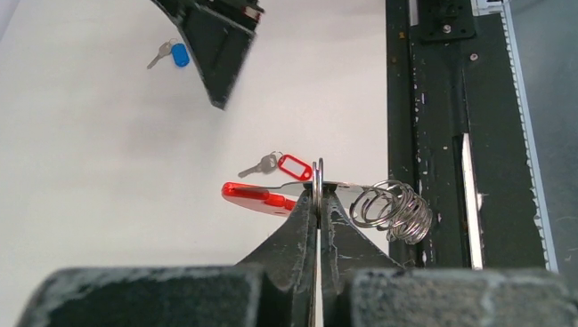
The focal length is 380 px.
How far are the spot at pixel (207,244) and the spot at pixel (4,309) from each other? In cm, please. 27.8 centimeters
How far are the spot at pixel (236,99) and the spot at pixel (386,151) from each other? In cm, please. 22.3 centimeters
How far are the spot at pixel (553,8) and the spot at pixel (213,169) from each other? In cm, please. 48.7 centimeters
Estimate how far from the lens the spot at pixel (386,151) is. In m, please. 0.452 meters
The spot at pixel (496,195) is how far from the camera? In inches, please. 15.4 inches
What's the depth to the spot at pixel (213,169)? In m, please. 0.510 meters
